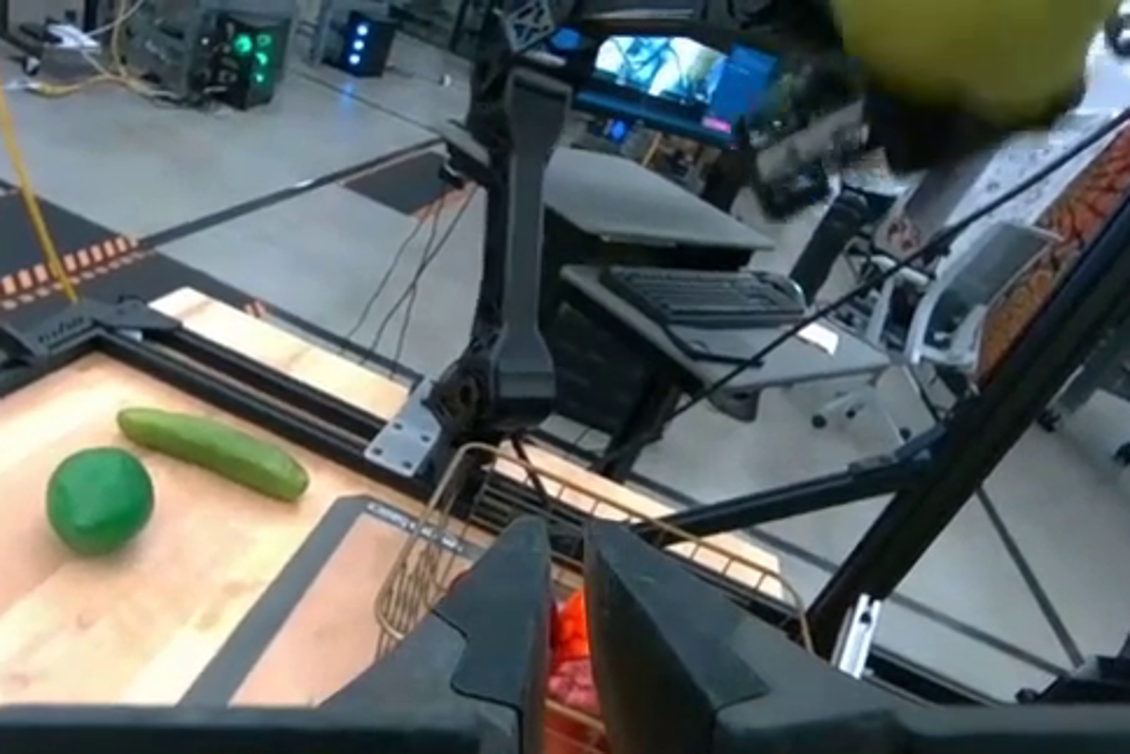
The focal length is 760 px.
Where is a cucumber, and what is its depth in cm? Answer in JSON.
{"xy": [194, 440], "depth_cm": 62.4}
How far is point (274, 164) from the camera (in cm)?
385.2
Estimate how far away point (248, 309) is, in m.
2.603
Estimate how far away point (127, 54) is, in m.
4.158
